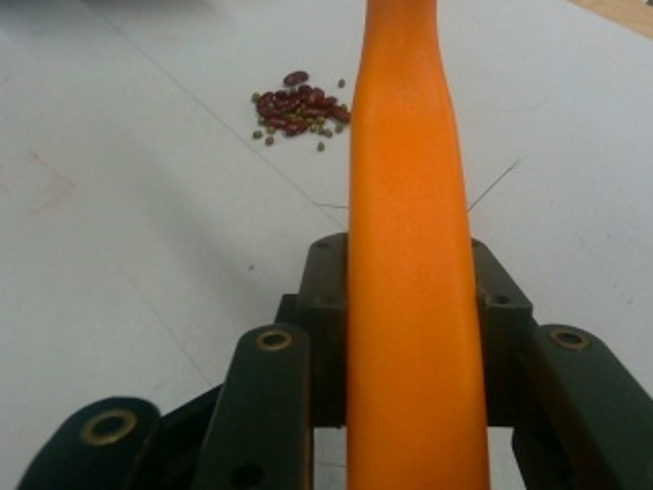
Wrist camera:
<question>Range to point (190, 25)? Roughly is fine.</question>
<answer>Depth: 32 centimeters.</answer>
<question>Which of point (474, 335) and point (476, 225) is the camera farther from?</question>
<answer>Point (476, 225), I'd say.</answer>
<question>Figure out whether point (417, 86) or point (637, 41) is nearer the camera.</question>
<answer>Point (417, 86) is the nearer one.</answer>
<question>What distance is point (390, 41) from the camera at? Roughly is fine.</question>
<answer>Depth: 11 centimeters.</answer>
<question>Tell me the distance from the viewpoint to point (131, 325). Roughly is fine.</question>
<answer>Somewhere near 19 centimeters.</answer>
